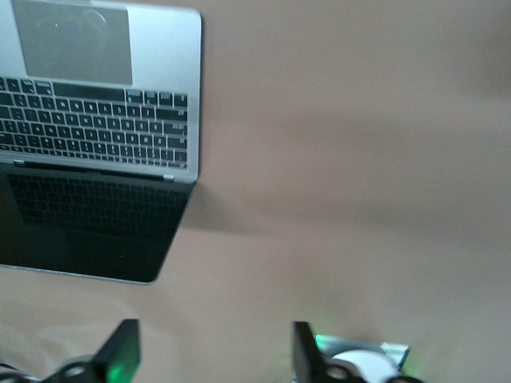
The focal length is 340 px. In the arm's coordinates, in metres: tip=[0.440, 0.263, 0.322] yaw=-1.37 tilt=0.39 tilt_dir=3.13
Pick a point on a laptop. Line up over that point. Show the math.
Laptop: pixel (85, 87)
Spot straight below the gripper: (249, 139)
Error right in the picture ≈ -0.207 m
Error up in the picture ≈ 0.070 m
Picture right, in the arm's axes = (cos(yaw), sin(yaw)) = (cos(-1.37), sin(-1.37)) = (0.199, -0.980)
Picture up, in the arm's axes = (-sin(yaw), cos(yaw)) = (0.980, 0.199)
Move = error right × picture right + error up × picture up = -0.207 × (0.199, -0.980) + 0.070 × (0.980, 0.199) = (0.027, 0.217) m
Target = tip + move = (0.440, 0.263) + (0.027, 0.217) = (0.467, 0.480) m
Length of the move = √(0.027² + 0.217²) = 0.219 m
Lined up before the move (within 0.02 m)? 0.219 ≥ 0.02, so no
